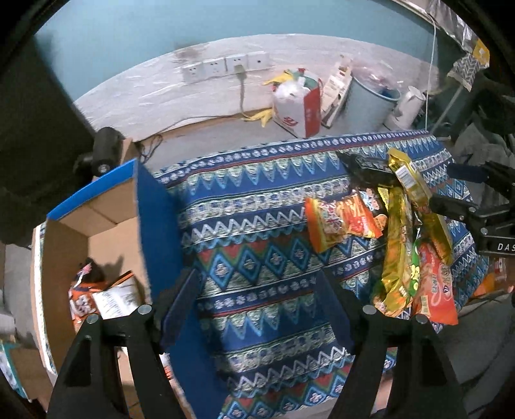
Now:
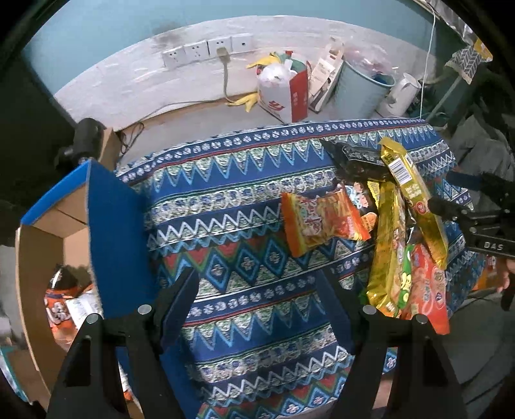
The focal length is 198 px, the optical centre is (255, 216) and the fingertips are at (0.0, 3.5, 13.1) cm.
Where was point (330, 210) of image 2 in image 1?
[347, 211]
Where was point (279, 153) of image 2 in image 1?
[301, 163]
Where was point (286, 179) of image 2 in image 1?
[307, 186]
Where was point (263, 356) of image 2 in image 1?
[288, 345]
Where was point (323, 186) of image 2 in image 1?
[339, 192]
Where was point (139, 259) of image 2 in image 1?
[174, 255]
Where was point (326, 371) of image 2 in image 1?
[346, 360]
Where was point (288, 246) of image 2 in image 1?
[311, 243]
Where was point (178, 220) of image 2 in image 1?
[213, 219]
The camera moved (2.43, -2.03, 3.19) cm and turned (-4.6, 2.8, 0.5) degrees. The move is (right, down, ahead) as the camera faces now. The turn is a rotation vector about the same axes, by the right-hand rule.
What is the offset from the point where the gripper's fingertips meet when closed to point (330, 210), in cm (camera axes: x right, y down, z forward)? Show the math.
Match in image 1: (347, 211)
Lens distortion: small
Without the rotation = (347, 211) rotated by (4.6, -2.8, -0.5) degrees = (336, 195)
Parallax in y = 195 - 210 = -15 px
Pixels from centre = 195 - 216 = -21 px
Depth = (focal length * move down - pixels from centre * move ahead) / parallax = (198 * (-2.03) - (-21) * 3.19) / (-15) = (-401.94 - (-66.99)) / (-15) = -334.95 / (-15) = 22.3 cm
Right of the camera: about 8.8 cm
Down from the camera: about -0.7 cm
From the fingertips = (right, down, depth) - fingertips = (8.8, -0.7, 22.3) - (0.0, 3.5, 13.1) = (8.8, -4.2, 9.2) cm
Between the fingers? no
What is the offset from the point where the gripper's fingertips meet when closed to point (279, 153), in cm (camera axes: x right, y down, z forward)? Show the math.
Match in image 1: (301, 163)
Lens distortion: too large to triangulate
Depth by eye: about 27.0 cm
Right of the camera: about 3.4 cm
Down from the camera: about -9.0 cm
From the fingertips = (right, down, depth) - fingertips = (3.4, -9.0, 27.0) - (0.0, 3.5, 13.1) = (3.4, -12.5, 13.9) cm
Between the fingers? no
